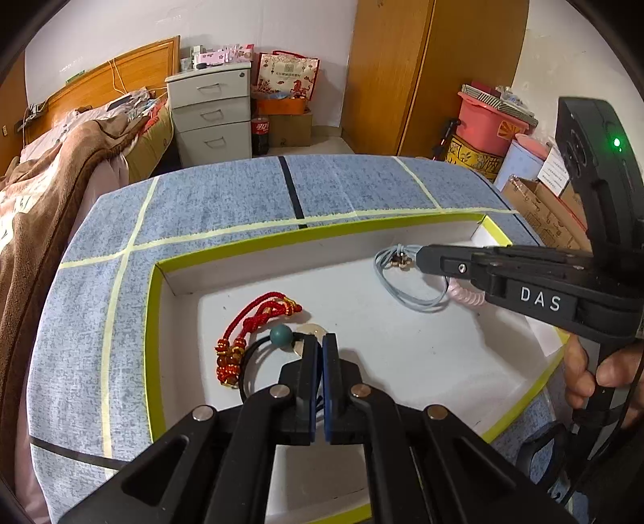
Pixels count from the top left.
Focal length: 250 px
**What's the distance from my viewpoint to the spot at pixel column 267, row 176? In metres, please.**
0.243 m.

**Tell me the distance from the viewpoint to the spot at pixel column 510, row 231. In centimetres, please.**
24.0 cm.

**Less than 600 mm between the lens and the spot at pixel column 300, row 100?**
No.

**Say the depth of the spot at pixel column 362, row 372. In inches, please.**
5.2 in.

